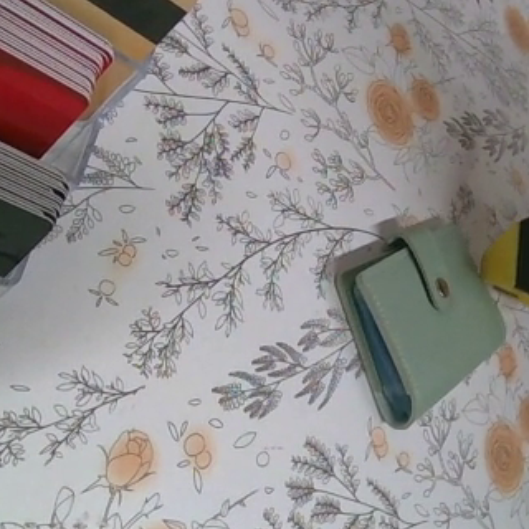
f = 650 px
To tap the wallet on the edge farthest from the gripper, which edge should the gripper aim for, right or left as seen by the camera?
right
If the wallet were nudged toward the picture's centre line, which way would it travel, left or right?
left
